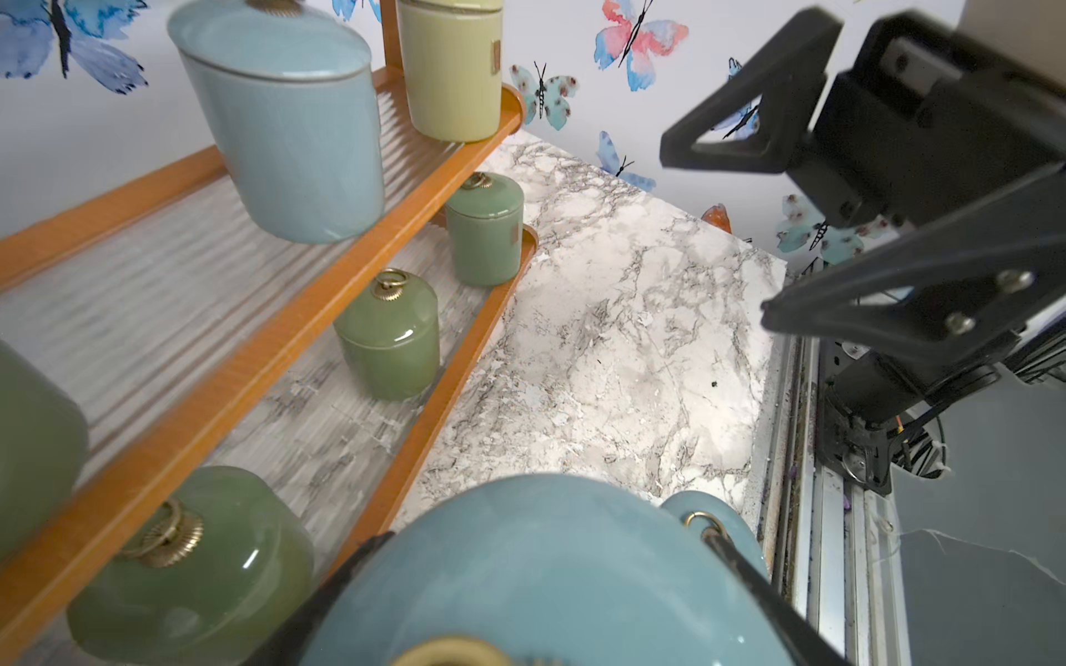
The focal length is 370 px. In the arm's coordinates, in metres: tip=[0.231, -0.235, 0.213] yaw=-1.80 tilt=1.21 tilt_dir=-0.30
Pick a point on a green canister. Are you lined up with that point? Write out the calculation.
Green canister: at (386, 327)
Spot straight below the gripper: (538, 550)
Error right in the picture ≈ -0.089 m
Error up in the picture ≈ 0.157 m
Picture right, in the arm's axes = (cos(yaw), sin(yaw)) = (cos(-1.80), sin(-1.80)) = (-0.227, -0.974)
Picture up, in the arm's axes = (-sin(yaw), cos(yaw)) = (0.974, -0.227)
Move = error right × picture right + error up × picture up = -0.089 × (-0.227, -0.974) + 0.157 × (0.974, -0.227) = (0.173, 0.051) m
Goal = tip + move = (0.231, -0.235) + (0.173, 0.051) = (0.404, -0.184) m
Distance to move = √(0.173² + 0.051²) = 0.180 m
Lined up (within 0.02 m)? 0.180 ≥ 0.02, so no
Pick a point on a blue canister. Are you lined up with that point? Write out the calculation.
Blue canister: at (275, 63)
Spot straight below the gripper: (538, 550)
Error right in the picture ≈ -0.117 m
Error up in the picture ≈ 0.155 m
Picture right, in the arm's axes = (cos(yaw), sin(yaw)) = (cos(-1.80), sin(-1.80)) = (-0.227, -0.974)
Picture up, in the arm's axes = (-sin(yaw), cos(yaw)) = (0.974, -0.227)
Move = error right × picture right + error up × picture up = -0.117 × (-0.227, -0.974) + 0.155 × (0.974, -0.227) = (0.178, 0.079) m
Goal = tip + move = (0.231, -0.235) + (0.178, 0.079) = (0.409, -0.156) m
Distance to move = √(0.178² + 0.079²) = 0.195 m
Lined up (within 0.02 m)? 0.195 ≥ 0.02, so no
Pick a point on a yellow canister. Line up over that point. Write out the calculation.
Yellow canister: at (449, 31)
Spot straight below the gripper: (538, 550)
Error right in the picture ≈ -0.066 m
Error up in the picture ≈ 0.283 m
Picture right, in the arm's axes = (cos(yaw), sin(yaw)) = (cos(-1.80), sin(-1.80)) = (-0.227, -0.974)
Picture up, in the arm's axes = (-sin(yaw), cos(yaw)) = (0.974, -0.227)
Move = error right × picture right + error up × picture up = -0.066 × (-0.227, -0.974) + 0.283 × (0.974, -0.227) = (0.291, 0.000) m
Goal = tip + move = (0.231, -0.235) + (0.291, 0.000) = (0.522, -0.235) m
Distance to move = √(0.291² + 0.000²) = 0.291 m
Lined up to begin with (within 0.02 m)? 0.291 ≥ 0.02, so no
